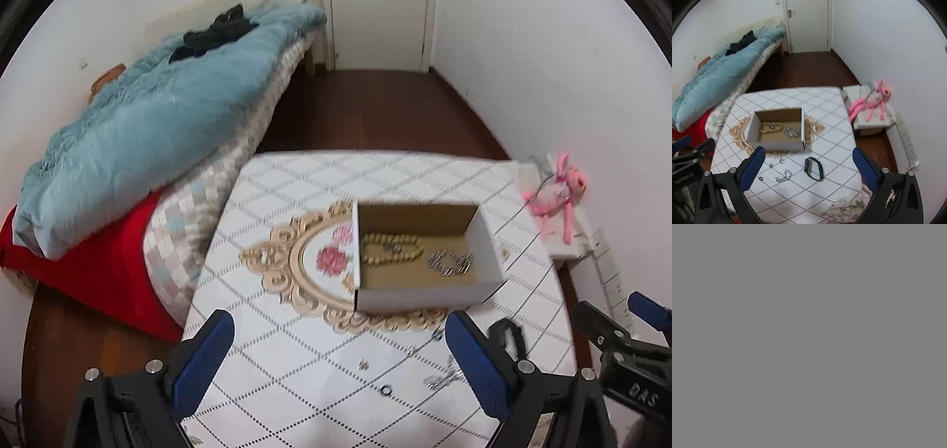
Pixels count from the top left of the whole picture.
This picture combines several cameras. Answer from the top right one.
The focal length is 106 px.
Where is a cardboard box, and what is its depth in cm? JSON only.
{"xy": [775, 144], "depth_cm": 27.9}
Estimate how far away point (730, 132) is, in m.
0.369
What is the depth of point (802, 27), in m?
1.523
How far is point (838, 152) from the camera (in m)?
0.314
